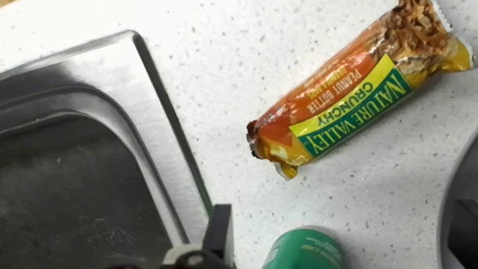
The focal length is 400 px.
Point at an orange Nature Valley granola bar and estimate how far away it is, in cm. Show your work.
Position in the image: (405, 48)
Edge pixels: (270, 161), (445, 20)
Size in pixels = √((445 − 270)² + (161 − 20)²) = 225 px
Real size ≈ 12.0 cm
Depth = focal length × real size ÷ size in pixels = 400 × 12.0 ÷ 225 = 21.3 cm
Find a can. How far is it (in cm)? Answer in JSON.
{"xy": [302, 267], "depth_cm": 23.9}
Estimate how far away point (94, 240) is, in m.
0.356
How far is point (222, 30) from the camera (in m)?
0.247
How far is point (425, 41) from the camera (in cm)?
20.2
